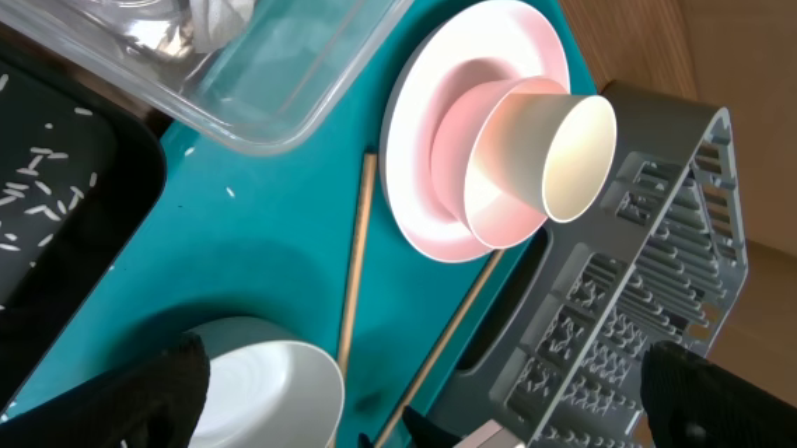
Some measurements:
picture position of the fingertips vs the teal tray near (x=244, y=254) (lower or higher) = Lower.
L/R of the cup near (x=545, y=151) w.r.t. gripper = Right.
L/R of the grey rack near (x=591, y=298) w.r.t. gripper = Right.
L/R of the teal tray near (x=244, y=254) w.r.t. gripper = Left.
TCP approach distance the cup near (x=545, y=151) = 16 centimetres.
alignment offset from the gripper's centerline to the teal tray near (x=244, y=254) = 10 centimetres left, 7 centimetres down.
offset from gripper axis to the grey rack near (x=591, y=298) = 14 centimetres right, 17 centimetres down.
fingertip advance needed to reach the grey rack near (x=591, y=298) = 23 centimetres.
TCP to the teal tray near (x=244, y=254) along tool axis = 14 centimetres.
